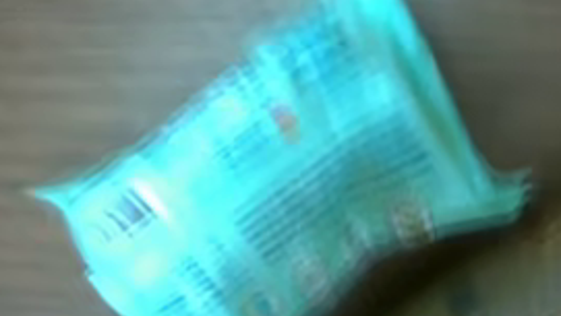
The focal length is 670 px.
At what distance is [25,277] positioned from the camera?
231 millimetres

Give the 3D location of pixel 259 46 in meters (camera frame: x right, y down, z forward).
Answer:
(-0.006, -0.034, 0.205)

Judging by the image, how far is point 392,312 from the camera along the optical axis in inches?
8.25

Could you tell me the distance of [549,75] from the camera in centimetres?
19.6

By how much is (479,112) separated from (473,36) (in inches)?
0.90

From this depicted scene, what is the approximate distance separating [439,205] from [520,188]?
2.8 cm

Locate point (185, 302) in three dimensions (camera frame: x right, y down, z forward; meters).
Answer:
(-0.027, 0.042, 0.195)

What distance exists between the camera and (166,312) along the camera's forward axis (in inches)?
7.73

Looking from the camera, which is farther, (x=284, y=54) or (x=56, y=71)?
(x=56, y=71)

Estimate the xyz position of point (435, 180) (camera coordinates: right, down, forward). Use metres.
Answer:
(0.045, 0.007, 0.192)

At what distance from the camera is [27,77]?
218 mm

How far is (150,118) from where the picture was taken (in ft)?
0.70

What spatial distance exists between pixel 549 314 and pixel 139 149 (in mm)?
130

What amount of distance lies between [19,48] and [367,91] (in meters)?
0.11

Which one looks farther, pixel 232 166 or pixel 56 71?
pixel 56 71

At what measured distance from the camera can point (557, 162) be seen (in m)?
0.20

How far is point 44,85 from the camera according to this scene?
0.22 meters

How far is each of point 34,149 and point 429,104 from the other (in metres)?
0.13

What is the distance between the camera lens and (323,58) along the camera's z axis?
0.611 ft

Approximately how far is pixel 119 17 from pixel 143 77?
0.02 meters

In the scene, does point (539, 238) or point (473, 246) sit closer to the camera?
point (539, 238)
